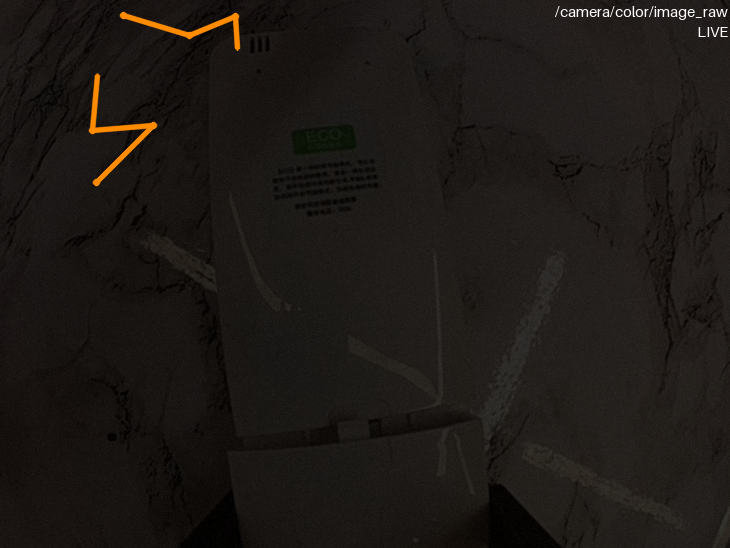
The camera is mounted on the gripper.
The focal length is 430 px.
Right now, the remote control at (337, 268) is 2.3 in from the gripper tips.
